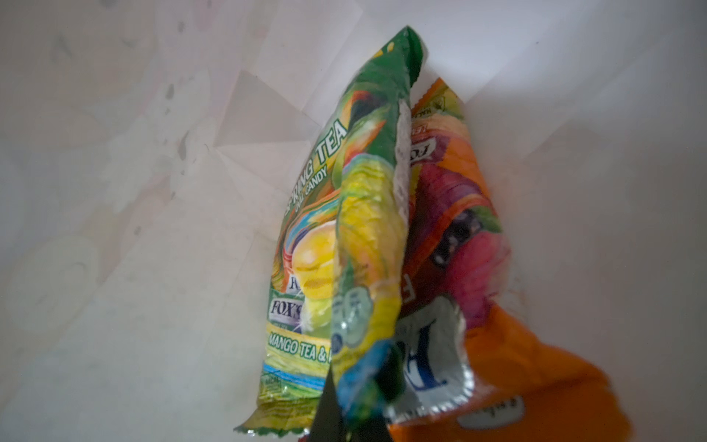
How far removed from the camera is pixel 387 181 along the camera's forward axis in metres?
0.08

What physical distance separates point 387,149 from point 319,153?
2.16 inches

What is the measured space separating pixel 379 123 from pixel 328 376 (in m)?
0.08

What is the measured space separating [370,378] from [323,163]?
92mm

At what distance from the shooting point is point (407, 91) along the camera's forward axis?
0.10 metres

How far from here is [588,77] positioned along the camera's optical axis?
95 millimetres

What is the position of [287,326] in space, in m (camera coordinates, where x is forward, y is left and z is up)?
(0.135, 0.033, -0.055)

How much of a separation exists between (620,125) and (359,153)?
96mm

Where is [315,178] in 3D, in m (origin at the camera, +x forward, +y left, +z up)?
(0.132, 0.018, 0.021)

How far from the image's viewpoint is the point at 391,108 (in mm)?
92

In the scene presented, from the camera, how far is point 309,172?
0.14 meters

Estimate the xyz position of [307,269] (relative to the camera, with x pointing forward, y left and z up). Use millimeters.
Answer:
(124, 20, -24)

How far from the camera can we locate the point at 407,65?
0.10m

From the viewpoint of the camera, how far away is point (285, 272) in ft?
0.45

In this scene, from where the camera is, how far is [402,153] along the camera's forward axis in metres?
0.09

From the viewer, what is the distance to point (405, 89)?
0.10 meters
